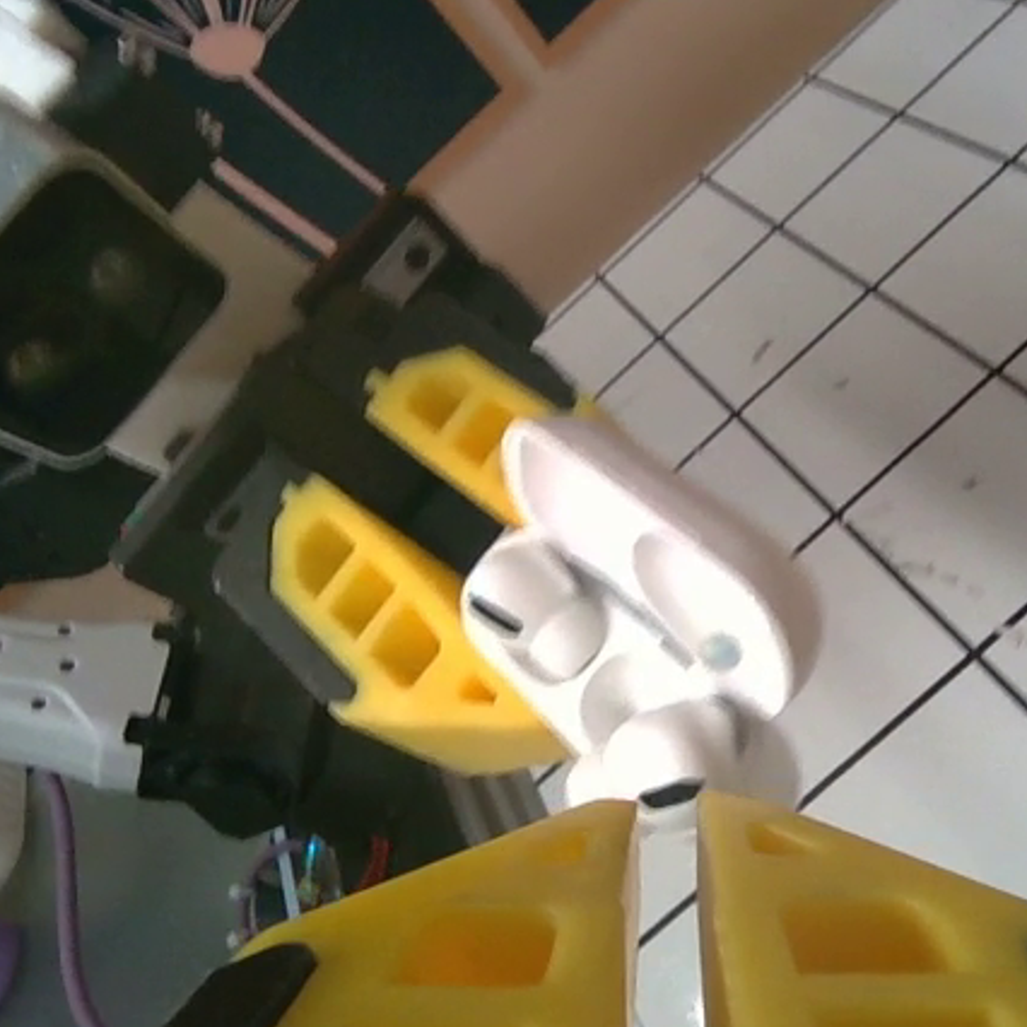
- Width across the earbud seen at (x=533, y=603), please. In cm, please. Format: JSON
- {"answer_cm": 1.4}
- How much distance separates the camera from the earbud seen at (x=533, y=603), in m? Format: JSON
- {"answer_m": 0.136}
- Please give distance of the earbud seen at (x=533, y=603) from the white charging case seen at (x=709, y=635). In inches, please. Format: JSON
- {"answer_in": 1.1}
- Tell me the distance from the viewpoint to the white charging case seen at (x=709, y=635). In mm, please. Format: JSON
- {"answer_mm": 122}
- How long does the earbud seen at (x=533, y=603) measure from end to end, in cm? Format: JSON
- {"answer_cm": 2.2}
